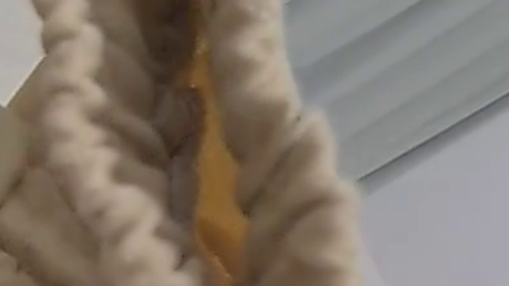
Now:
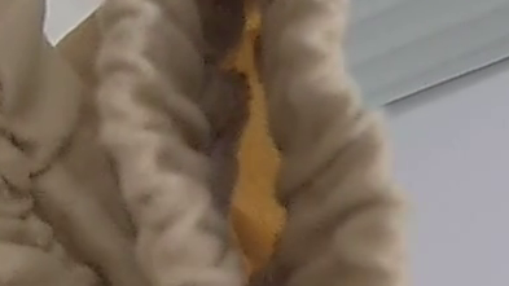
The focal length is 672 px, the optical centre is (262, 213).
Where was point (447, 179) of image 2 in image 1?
out of view
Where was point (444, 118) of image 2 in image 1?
out of view
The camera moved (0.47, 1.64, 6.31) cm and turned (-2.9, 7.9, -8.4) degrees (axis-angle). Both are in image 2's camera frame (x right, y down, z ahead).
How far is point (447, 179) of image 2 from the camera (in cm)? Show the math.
Match in image 1: out of view, so can't triangulate
Estimated depth ~ 214.2 cm
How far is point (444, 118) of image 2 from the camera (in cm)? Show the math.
Match in image 1: out of view, so can't triangulate
Estimated depth ~ 217.5 cm
